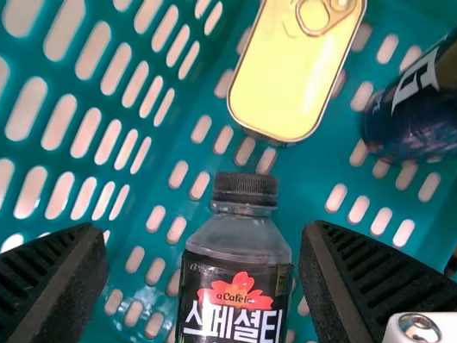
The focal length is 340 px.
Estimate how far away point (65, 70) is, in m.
0.132
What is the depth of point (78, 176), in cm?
17.0
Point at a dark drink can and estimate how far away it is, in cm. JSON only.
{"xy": [440, 111], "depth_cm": 14.0}
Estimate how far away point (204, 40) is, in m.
0.216
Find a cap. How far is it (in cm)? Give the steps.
Position in the image: (233, 187)
Edges: (213, 186), (277, 191)
Apparent size = sqrt((277 - 213)^2 + (191 - 186)^2) = 64 px
Physical size: about 3.8 cm
Depth = focal length * physical size / apparent size = 340 * 3.8 / 64 = 20.2 cm
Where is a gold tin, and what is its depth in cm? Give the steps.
Position in the image: (292, 58)
Edges: (248, 41), (336, 77)
Apparent size = sqrt((336 - 248)^2 + (77 - 41)^2) = 95 px
Physical size: about 5.4 cm
Depth = focal length * physical size / apparent size = 340 * 5.4 / 95 = 19.3 cm
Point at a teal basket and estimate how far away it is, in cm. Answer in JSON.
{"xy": [91, 116], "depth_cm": 15.9}
